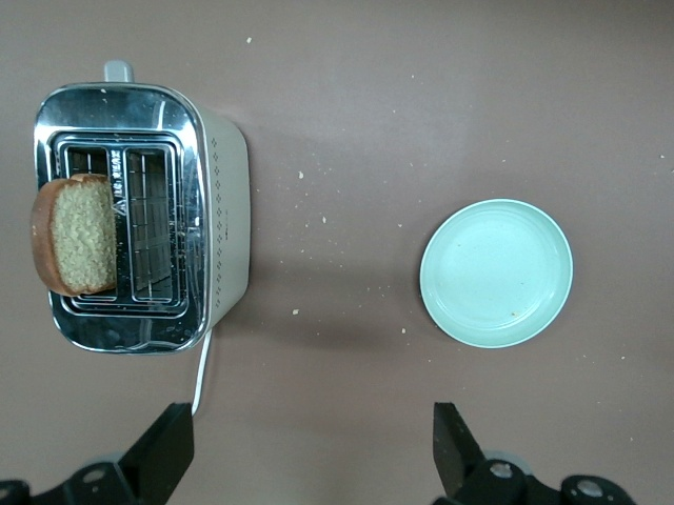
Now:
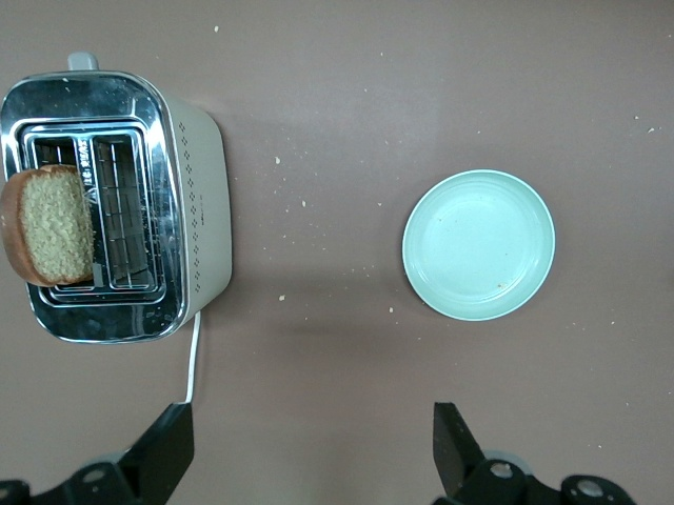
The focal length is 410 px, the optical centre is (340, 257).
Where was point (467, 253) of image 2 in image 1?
[483, 279]
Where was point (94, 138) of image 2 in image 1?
[127, 150]
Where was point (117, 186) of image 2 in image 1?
[144, 197]
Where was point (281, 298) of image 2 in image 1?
[295, 312]
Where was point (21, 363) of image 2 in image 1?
[30, 359]
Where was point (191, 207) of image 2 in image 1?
[217, 223]
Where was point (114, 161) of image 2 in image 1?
[143, 172]
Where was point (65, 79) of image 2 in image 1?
[103, 90]
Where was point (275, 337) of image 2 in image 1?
[285, 350]
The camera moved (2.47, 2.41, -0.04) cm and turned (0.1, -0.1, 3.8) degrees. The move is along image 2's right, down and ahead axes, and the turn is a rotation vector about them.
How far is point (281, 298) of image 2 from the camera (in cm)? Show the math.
Same point in image 1: (295, 312)
Lens distortion: small
Corrected for the turn = (295, 312) rotated by (-0.1, 0.1, -3.8) degrees = (299, 316)
Shift in x = 299 − 281 = 18 px
Pixels from centre = 299 − 340 = -41 px
Depth = (focal length × move right − pixels from centre × move ahead) ÷ shift = (410 × 2.47 − (-41) × (-0.04)) ÷ 18 = (1012.7 − 1.64) ÷ 18 = 1011.06 ÷ 18 = 56.2 cm
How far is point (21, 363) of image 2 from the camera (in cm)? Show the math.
Same point in image 1: (30, 359)
Lens distortion: small
Corrected for the turn = (30, 359) rotated by (-0.1, 0.1, -3.8) degrees = (38, 380)
Shift in x = 38 − 21 = 17 px
Pixels from centre = 38 − 340 = -302 px
Depth = (focal length × move right − pixels from centre × move ahead) ÷ shift = (410 × 2.47 − (-302) × (-0.04)) ÷ 17 = (1012.7 − 12.08) ÷ 17 = 1000.62 ÷ 17 = 58.9 cm
